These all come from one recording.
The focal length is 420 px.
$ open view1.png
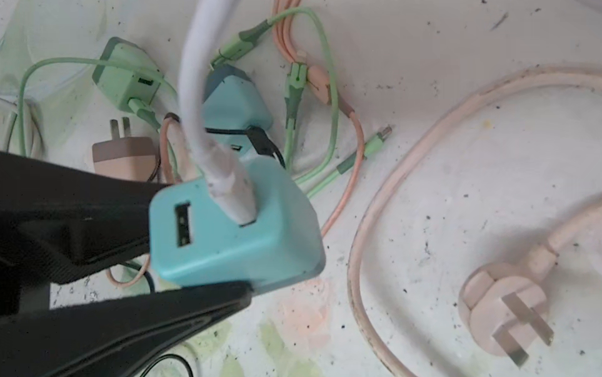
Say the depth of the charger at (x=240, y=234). 11 cm
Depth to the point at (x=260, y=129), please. 28 cm
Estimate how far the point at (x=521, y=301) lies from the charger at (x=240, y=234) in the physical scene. 13 cm
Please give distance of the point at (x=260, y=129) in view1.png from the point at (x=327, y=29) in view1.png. 7 cm
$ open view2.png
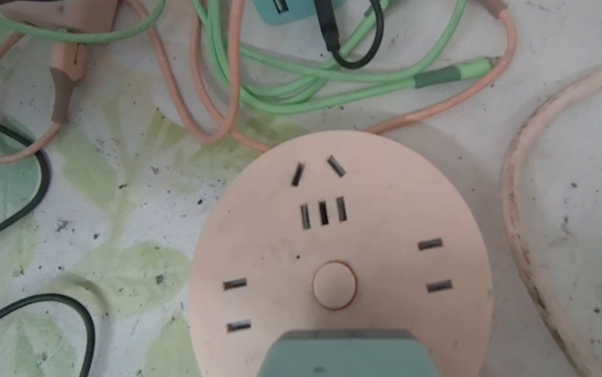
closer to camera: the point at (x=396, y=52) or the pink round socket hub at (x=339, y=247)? The pink round socket hub at (x=339, y=247)
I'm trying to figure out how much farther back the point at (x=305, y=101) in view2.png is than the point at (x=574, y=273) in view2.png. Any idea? 4 cm
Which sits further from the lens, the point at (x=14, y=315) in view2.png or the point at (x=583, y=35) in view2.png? The point at (x=14, y=315) in view2.png
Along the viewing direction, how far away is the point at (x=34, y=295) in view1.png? 16 cm
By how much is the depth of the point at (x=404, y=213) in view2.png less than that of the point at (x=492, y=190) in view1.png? 8 cm
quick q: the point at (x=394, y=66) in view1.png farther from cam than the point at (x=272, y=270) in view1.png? Yes
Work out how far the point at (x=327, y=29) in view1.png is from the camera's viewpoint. 27 cm
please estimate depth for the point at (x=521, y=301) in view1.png 17 cm
